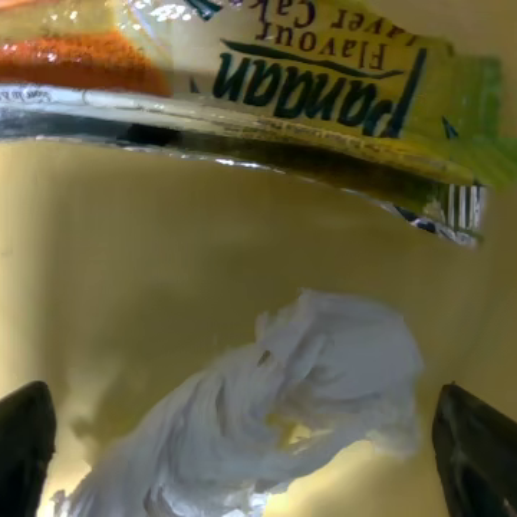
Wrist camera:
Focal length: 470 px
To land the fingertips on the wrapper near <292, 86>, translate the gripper 0.4 inches to the right, 2.5 inches up and 0.9 inches forward.
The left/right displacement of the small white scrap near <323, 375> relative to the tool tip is 0.7 inches to the right.
